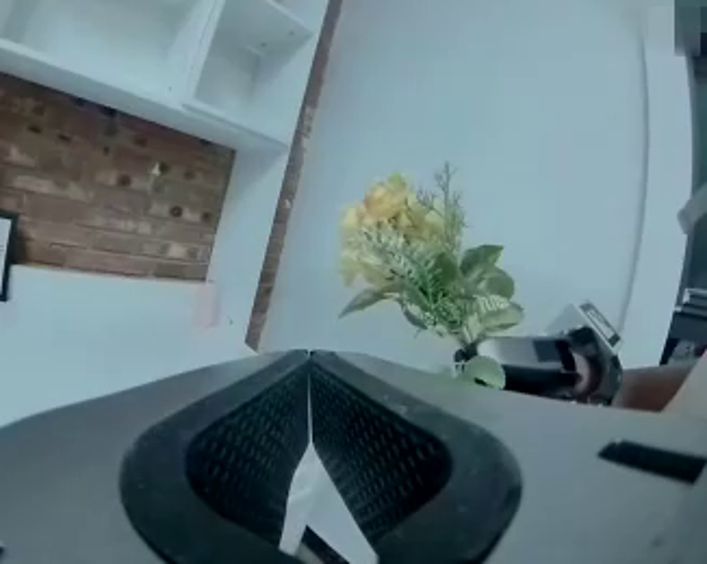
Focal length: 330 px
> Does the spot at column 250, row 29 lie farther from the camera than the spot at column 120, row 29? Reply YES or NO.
YES
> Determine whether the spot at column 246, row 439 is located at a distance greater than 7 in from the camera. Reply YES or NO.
NO
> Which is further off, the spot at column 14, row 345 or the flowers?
the spot at column 14, row 345
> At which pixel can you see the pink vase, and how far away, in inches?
can't see any pink vase
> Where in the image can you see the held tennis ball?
no held tennis ball in view
